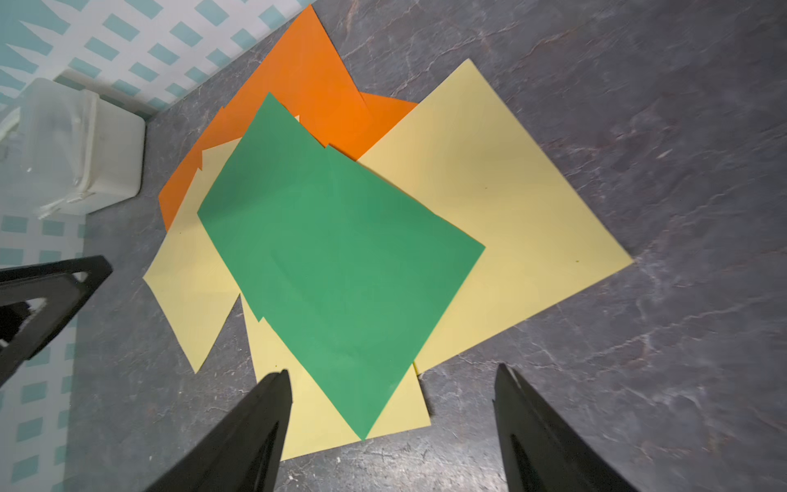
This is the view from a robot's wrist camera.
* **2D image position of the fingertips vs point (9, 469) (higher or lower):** Higher.
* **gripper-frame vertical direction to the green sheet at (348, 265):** Down.
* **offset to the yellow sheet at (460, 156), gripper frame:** Right by 6 cm / up by 4 cm / forward by 18 cm.
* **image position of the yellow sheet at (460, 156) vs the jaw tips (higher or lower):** Higher.
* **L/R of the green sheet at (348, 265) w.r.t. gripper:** Left.
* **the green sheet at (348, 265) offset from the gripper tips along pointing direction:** 17 cm.
